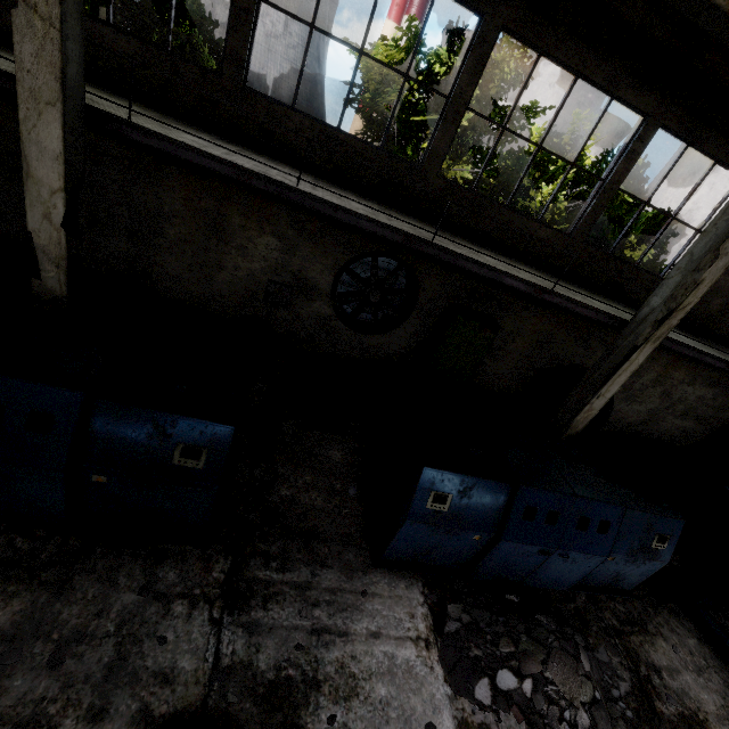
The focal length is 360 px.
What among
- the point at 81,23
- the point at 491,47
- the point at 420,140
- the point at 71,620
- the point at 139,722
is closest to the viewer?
the point at 139,722

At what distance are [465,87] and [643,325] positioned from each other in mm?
5706

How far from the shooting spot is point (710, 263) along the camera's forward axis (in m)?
6.25

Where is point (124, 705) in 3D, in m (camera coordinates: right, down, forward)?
(-2.19, 3.12, 3.34)

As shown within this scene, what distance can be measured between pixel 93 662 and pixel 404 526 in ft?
11.7

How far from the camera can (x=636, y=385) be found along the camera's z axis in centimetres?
1164

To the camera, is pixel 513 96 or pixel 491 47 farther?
pixel 513 96

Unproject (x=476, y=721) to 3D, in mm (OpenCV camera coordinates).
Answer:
(1309, 4167, 4254)

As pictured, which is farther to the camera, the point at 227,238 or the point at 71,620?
the point at 227,238

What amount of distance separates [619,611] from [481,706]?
12.1 ft

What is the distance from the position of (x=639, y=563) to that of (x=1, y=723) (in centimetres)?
840

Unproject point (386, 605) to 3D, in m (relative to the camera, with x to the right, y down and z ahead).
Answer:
(0.30, 3.29, 4.97)

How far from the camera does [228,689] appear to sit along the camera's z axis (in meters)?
3.69

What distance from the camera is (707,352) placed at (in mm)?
7930

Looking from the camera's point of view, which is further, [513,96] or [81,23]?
[513,96]

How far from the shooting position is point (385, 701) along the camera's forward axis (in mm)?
4090

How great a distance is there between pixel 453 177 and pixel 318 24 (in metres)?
67.5

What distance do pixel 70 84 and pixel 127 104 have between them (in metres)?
2.00

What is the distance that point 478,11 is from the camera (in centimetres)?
652

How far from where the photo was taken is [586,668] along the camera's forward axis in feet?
15.9

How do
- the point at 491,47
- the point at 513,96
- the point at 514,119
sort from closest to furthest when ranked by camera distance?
the point at 491,47
the point at 514,119
the point at 513,96

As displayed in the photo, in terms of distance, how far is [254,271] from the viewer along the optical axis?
8.55m

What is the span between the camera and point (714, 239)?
20.3ft
